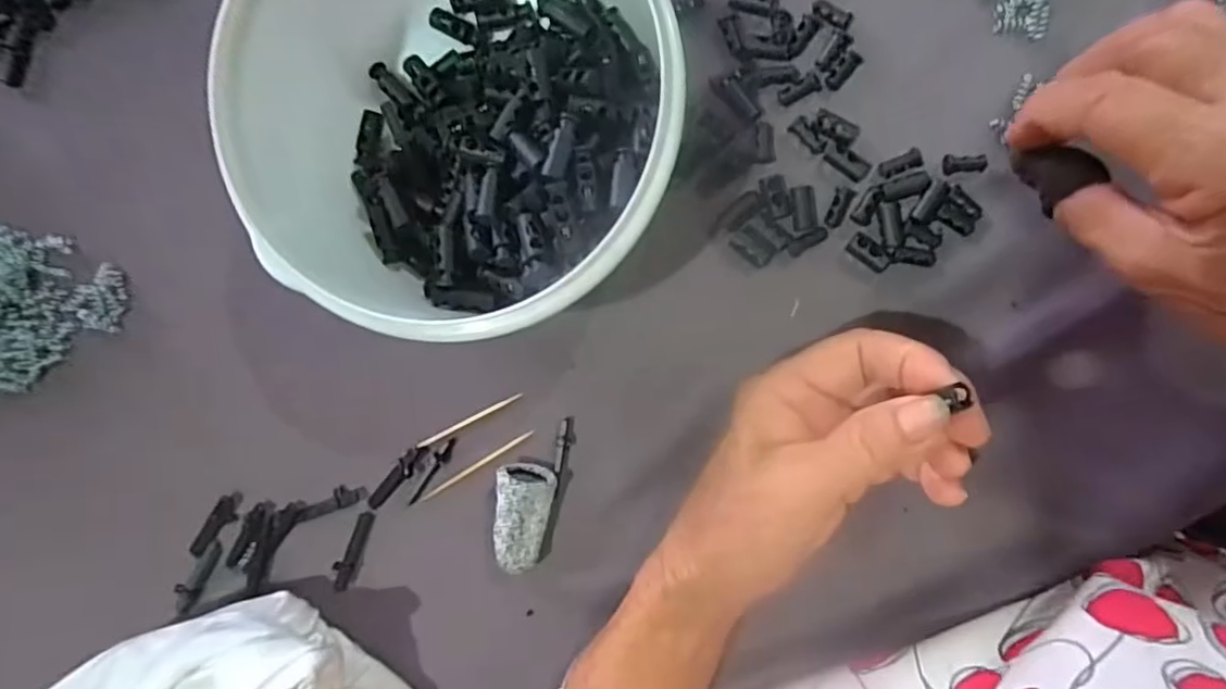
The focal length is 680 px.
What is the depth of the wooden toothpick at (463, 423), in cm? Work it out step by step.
Edge pixels: (418, 448), (522, 395)
Physical size ≈ 5.3 cm
Size in the image = sqrt((522 - 418)^2 + (448 - 395)^2) = 117 px
Depth = focal length * physical size / size in the image = 680 * 5.3 / 117 = 30.8 cm
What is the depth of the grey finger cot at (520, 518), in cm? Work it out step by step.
Edge pixels: (527, 461), (521, 572)
Physical size ≈ 4.9 cm
Size in the image = sqrt((527 - 521)^2 + (572 - 461)^2) = 111 px
Depth = focal length * physical size / size in the image = 680 * 4.9 / 111 = 30.0 cm
